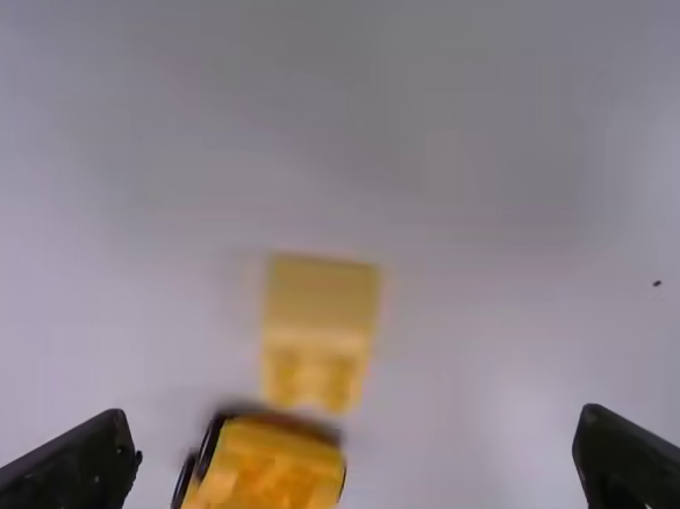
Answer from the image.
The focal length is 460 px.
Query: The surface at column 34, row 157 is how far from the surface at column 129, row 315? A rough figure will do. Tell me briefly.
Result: My estimate is 61 millimeters.
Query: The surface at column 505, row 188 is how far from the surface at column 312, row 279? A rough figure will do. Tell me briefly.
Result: My estimate is 56 millimeters.
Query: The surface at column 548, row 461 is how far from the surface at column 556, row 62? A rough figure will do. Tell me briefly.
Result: My estimate is 189 millimeters.
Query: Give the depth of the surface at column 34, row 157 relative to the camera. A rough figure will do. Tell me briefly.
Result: About 117 millimeters.
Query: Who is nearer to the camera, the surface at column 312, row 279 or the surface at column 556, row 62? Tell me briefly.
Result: That would be the surface at column 556, row 62.
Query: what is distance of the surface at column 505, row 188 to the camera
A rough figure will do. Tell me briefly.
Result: It's roughly 113 millimeters from the lens.
